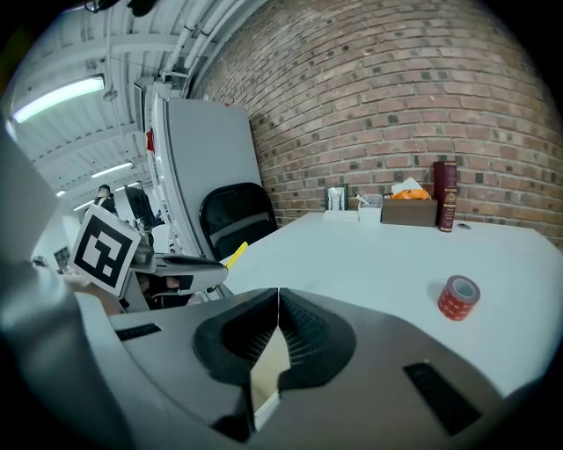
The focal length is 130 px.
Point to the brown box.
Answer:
(410, 211)

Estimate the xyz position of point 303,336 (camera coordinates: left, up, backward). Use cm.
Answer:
(-1.4, -7.4, -7.1)

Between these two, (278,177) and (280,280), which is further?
(278,177)

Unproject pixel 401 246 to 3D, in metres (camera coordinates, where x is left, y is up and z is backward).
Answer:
(-0.331, -0.065, -0.291)

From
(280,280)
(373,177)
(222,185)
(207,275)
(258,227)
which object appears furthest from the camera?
(258,227)

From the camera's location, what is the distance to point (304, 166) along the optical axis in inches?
28.03

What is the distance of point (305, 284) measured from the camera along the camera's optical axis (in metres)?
0.266

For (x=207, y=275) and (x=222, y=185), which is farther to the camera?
(x=222, y=185)

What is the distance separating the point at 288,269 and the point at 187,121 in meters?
0.801

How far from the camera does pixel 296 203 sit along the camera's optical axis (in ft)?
2.760

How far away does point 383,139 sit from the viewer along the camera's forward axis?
0.418 metres

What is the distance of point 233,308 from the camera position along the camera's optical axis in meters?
0.067

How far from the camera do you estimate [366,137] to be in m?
0.463

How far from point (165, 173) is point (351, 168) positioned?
2.763 feet

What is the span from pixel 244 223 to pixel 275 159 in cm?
46.2

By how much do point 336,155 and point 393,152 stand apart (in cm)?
25.9

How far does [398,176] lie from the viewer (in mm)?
437

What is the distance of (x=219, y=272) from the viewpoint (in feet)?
0.579
